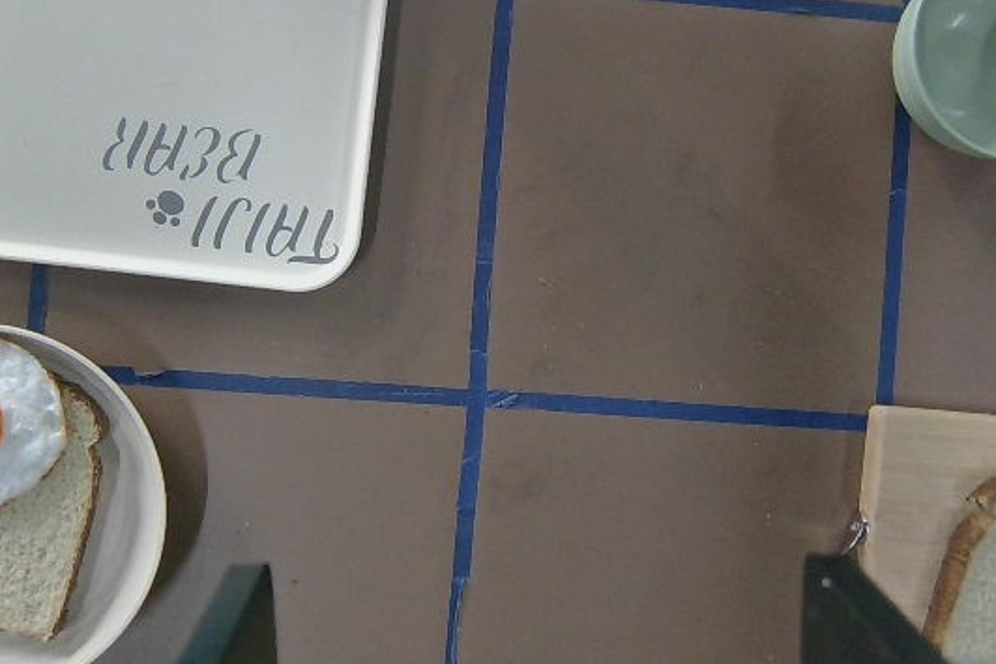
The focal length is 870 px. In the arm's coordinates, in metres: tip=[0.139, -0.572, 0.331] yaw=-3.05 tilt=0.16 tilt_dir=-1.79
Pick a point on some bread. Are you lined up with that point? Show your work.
Bread: at (995, 612)
Where the gripper would land: (463, 404)
Offset right in the picture ≈ 0.293 m
Offset up in the picture ≈ -0.119 m
Picture right, in the arm's axes = (cos(yaw), sin(yaw)) = (cos(-3.05), sin(-3.05)) = (-0.996, -0.091)
Picture up, in the arm's axes = (-sin(yaw), cos(yaw)) = (0.091, -0.996)
Move = offset right * picture right + offset up * picture up = 0.293 * (-0.996, -0.091) + (-0.119) * (0.091, -0.996) = (-0.303, 0.092) m
Target = tip + move = (0.139, -0.572) + (-0.303, 0.092) = (-0.164, -0.480) m
Distance to move = sqrt((-0.303)^2 + 0.092^2) = 0.317 m
Lined up (within 0.02 m)? 0.317 >= 0.02, so no
